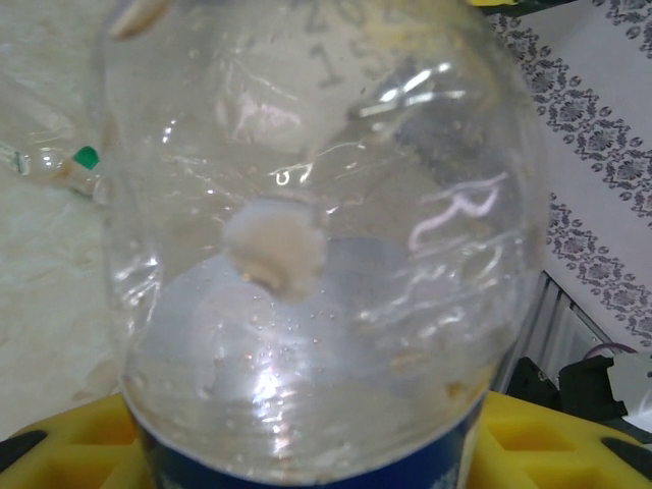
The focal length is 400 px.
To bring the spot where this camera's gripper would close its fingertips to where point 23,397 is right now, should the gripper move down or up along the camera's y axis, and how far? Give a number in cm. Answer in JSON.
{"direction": "down", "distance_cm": 7.5}

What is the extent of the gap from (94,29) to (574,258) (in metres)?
0.790

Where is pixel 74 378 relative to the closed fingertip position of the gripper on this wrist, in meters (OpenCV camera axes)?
(-0.190, 0.067, 0.214)

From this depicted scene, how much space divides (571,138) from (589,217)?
13.2cm

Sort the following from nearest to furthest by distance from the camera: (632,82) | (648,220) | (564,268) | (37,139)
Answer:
(37,139) → (632,82) → (648,220) → (564,268)

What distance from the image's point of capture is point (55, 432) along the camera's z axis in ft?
0.210

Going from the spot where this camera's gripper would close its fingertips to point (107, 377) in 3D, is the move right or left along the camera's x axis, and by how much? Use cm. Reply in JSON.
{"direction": "left", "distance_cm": 17.1}

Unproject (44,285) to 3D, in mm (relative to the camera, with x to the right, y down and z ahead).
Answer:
(-228, 31, 329)

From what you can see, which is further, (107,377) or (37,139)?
(37,139)

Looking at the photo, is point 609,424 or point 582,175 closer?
point 609,424

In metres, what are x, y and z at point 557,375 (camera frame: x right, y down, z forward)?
(0.351, 0.187, 0.583)

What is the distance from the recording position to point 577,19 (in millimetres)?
524

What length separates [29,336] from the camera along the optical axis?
0.307 meters

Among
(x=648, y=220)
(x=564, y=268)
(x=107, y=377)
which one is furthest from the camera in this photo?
(x=564, y=268)

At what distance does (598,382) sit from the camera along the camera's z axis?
0.401m

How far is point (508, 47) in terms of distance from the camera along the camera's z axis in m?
0.583

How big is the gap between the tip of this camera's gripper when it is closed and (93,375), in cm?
29.2

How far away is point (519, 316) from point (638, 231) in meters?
0.218

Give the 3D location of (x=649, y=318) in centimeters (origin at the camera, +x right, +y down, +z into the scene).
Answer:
(54.0, 11.5, 64.8)

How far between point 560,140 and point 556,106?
0.051 m

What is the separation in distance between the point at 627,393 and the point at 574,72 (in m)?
0.427

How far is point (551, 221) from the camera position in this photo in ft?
2.182

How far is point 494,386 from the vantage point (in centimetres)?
51.8

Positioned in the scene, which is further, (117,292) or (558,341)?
(558,341)

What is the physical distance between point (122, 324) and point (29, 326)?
0.219 feet

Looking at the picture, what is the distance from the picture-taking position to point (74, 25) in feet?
1.587

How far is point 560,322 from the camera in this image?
658mm
